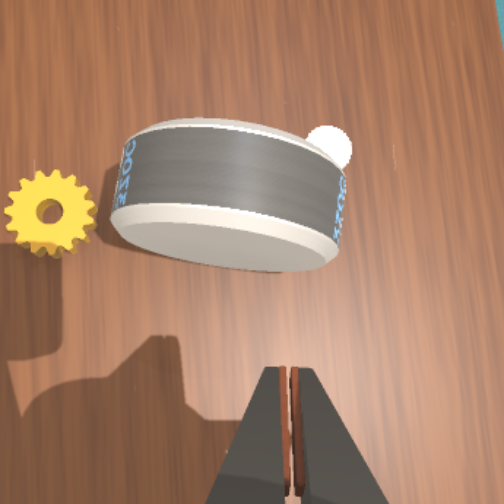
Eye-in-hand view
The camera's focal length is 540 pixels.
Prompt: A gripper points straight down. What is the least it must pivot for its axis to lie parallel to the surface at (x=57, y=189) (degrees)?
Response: 90

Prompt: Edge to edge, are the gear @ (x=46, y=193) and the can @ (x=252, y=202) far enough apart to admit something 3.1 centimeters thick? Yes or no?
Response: No

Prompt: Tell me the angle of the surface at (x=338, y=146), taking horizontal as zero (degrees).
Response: 0

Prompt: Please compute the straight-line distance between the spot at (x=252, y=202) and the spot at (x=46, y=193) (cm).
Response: 11.2

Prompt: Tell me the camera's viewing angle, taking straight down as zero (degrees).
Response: 12

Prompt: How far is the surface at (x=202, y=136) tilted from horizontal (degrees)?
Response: 19

